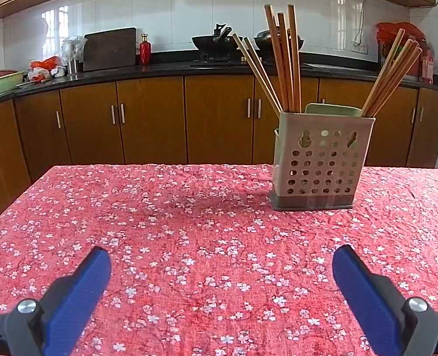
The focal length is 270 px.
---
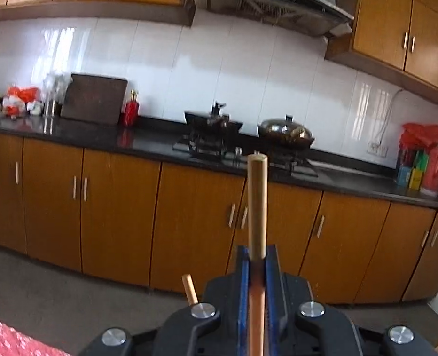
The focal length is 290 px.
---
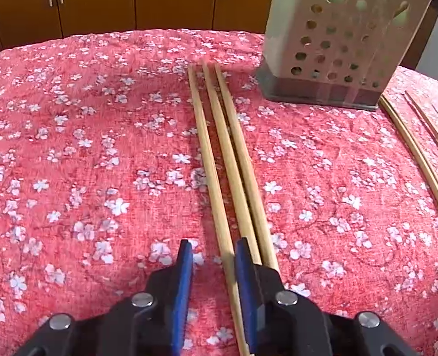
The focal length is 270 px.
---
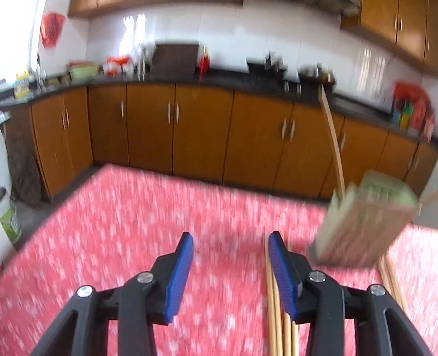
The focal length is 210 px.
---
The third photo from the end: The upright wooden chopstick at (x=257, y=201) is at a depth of 9.7 cm.
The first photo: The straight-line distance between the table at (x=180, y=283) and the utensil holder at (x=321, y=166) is 23.7 cm.
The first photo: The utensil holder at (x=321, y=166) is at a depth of 35.2 cm.
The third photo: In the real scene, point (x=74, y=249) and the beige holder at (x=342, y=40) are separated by 24.0 cm, point to point.
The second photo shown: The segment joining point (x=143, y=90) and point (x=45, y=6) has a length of 91.0 cm.
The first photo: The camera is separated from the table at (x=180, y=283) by 26.0 cm.
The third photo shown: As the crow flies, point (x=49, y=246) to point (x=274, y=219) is 12.8 cm.
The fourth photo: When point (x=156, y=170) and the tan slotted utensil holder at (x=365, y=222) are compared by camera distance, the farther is point (x=156, y=170).
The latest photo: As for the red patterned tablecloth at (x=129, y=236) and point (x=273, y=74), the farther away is point (x=273, y=74).
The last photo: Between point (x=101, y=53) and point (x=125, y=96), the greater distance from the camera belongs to point (x=101, y=53).
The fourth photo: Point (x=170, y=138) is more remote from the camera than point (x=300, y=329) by 126.3 cm.
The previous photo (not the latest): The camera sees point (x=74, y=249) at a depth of 12.6 cm.
